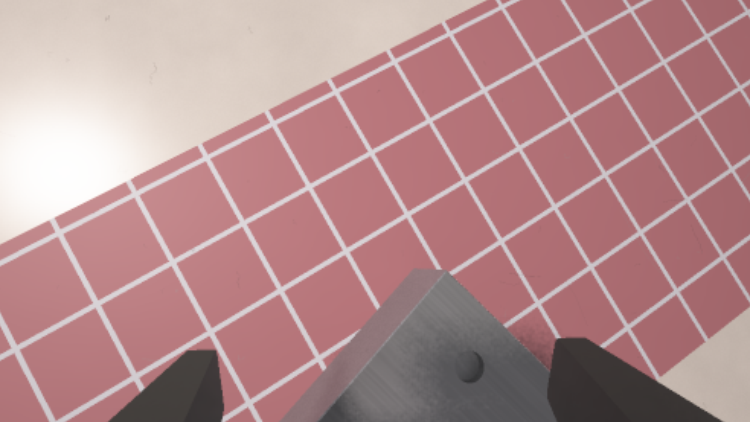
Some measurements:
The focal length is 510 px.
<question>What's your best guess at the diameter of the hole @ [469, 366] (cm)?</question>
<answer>1.2</answer>
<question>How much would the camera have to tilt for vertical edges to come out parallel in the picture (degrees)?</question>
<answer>76</answer>
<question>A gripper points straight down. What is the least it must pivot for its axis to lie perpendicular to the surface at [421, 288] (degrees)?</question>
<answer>89</answer>
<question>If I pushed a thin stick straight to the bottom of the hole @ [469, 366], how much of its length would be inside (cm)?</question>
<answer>0.5</answer>
